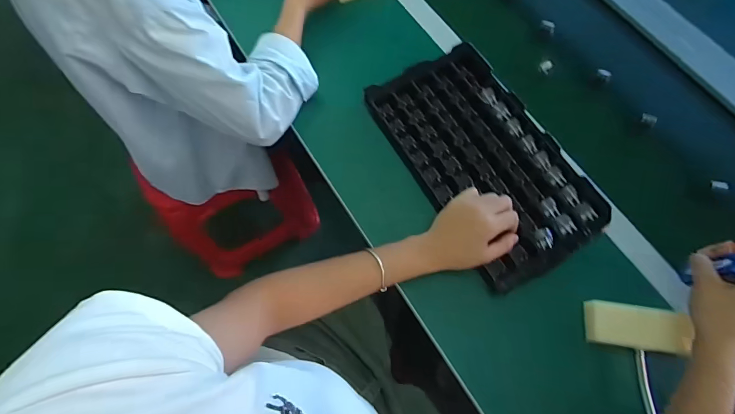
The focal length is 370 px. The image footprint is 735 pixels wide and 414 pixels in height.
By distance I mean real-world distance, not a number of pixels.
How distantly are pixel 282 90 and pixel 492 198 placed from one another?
0.333m

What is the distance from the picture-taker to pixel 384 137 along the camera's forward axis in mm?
598

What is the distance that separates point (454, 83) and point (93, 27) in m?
0.481

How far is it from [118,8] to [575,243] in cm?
62.6

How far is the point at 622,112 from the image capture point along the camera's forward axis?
2.761 feet

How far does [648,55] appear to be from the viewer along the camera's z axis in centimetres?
80.2

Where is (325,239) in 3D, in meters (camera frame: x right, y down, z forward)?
(-0.149, 0.116, 1.310)

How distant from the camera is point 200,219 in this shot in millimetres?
959

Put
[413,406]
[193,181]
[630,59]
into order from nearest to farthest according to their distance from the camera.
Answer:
[413,406] < [193,181] < [630,59]

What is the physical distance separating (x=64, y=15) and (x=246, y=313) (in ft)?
1.223

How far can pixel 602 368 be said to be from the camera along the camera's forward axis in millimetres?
487

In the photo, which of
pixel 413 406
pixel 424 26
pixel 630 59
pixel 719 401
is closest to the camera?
pixel 719 401

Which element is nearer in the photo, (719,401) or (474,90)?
(719,401)

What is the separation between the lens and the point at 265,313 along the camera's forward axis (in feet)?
1.387

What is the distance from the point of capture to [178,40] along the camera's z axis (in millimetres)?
421

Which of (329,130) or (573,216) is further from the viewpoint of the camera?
(329,130)

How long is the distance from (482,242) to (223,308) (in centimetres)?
31.7

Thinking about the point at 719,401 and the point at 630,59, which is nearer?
the point at 719,401

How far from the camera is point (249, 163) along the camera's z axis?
2.533 ft

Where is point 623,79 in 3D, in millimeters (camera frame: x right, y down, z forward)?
(599, -299, 870)

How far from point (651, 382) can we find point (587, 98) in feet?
2.394

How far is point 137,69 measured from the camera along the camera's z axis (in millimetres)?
461

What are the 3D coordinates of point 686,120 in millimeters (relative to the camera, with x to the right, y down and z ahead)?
(634, -171, 740)
